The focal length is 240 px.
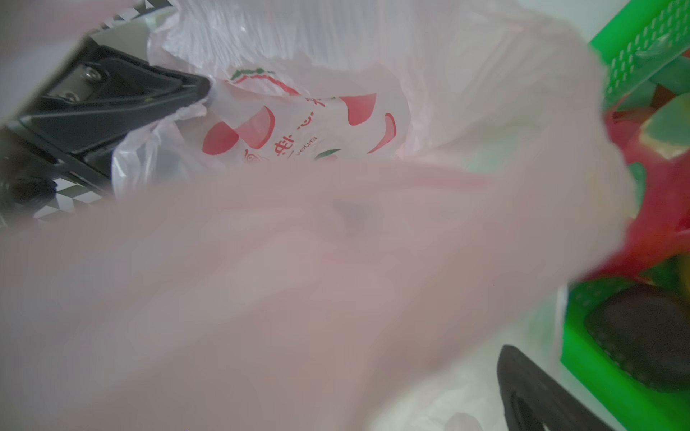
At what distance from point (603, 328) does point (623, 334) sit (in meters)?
0.010

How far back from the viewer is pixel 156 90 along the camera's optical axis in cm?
13.8

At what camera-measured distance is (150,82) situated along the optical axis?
0.139 meters

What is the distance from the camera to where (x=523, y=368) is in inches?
2.94

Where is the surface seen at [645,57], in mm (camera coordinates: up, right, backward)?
(117, 211, -179)

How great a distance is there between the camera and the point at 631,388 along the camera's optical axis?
5.18 inches

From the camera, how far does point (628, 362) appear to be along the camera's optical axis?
0.500ft

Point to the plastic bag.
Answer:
[317,284]

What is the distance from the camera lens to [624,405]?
0.426 feet

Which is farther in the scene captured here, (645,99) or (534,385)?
(645,99)

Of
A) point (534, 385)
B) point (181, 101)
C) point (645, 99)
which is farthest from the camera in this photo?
point (645, 99)

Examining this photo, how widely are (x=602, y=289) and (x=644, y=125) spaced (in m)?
0.110

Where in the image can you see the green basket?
[589,372]

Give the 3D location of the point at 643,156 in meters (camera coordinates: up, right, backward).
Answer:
(0.040, 0.177, -0.151)

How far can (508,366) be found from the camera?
7.9cm

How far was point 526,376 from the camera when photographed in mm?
73

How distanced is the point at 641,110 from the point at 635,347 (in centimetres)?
14.9

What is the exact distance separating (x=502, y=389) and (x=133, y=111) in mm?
209

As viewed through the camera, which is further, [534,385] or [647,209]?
[647,209]
